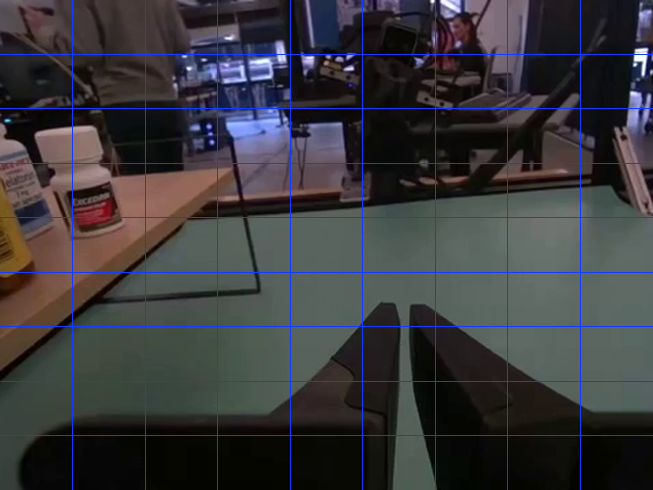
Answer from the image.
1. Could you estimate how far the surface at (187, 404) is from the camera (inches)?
Seen from the camera, the surface at (187, 404) lies at a depth of 14.6 inches.
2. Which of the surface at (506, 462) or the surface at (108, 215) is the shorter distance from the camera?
Of the surface at (506, 462) and the surface at (108, 215), nearest the camera position is the surface at (506, 462).
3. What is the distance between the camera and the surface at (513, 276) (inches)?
From where the picture was taken, the surface at (513, 276) is about 19.1 inches away.
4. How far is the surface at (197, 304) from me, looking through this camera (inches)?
As far as I can tell, the surface at (197, 304) is 21.1 inches from the camera.
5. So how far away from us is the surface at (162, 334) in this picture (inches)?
The surface at (162, 334) has a depth from the camera of 19.0 inches.
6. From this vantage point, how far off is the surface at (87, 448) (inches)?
The surface at (87, 448) lies at roughly 1.5 inches from the camera.
